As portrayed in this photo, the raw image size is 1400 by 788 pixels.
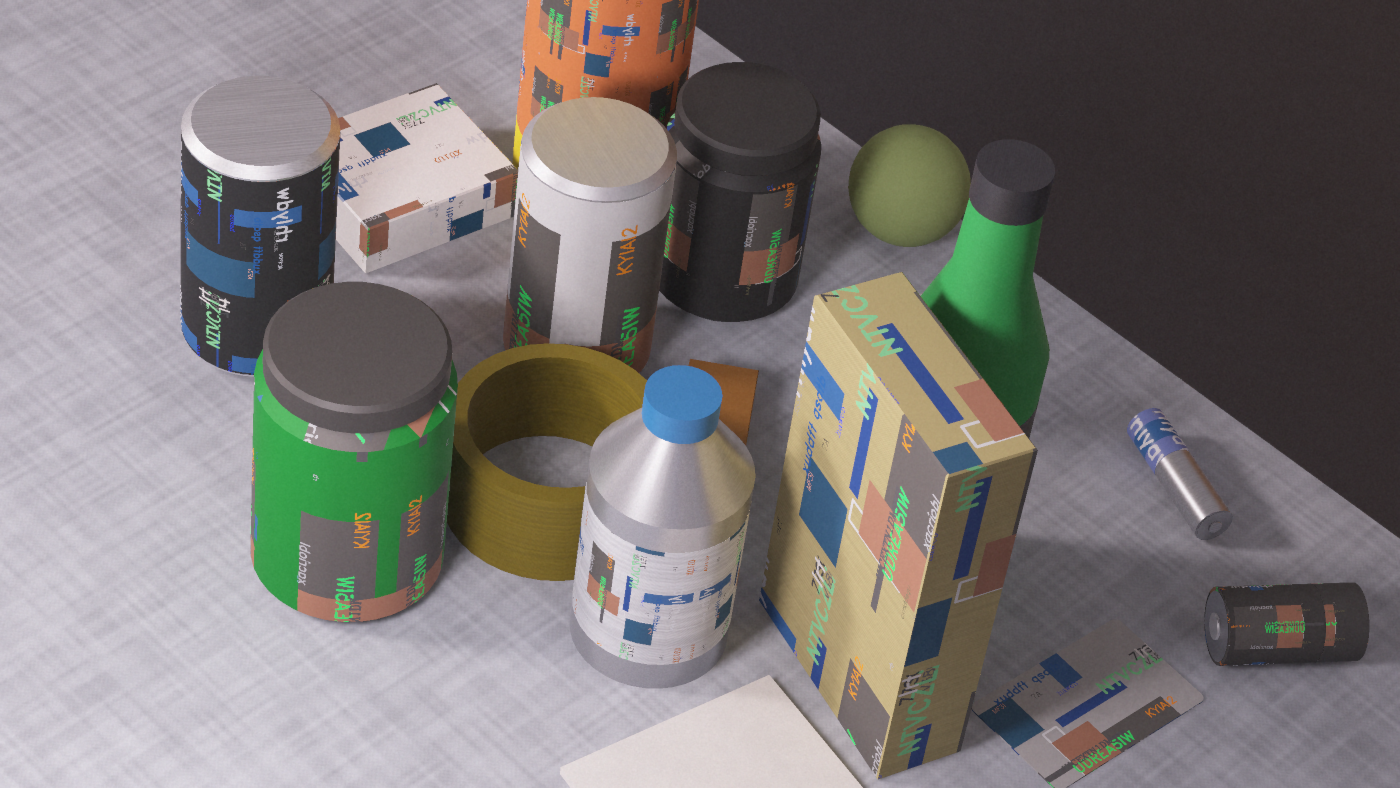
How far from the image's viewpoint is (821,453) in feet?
4.326

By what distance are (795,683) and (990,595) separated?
0.395ft

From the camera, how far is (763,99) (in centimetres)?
148.0

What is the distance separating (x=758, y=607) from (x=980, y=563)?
158 millimetres

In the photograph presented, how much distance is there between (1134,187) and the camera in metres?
2.599

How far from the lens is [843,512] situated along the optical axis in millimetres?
1314

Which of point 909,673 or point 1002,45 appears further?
point 1002,45

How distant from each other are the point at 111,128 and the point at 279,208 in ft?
0.685

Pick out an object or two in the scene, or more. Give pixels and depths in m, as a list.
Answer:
- ball [909, 185]: 1.538 m
- battery [1286, 623]: 1.395 m

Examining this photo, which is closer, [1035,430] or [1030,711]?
[1030,711]

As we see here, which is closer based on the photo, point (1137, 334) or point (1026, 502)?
point (1026, 502)

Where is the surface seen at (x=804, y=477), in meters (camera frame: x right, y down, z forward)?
(0.041, 0.033, 1.339)

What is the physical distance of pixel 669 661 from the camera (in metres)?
1.361

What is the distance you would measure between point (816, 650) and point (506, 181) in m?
0.298

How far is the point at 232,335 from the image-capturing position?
4.759ft

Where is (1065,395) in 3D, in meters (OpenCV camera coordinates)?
(0.164, 0.001, 1.520)

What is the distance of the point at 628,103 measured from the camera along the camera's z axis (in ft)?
4.727

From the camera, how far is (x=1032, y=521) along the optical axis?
1.462 metres
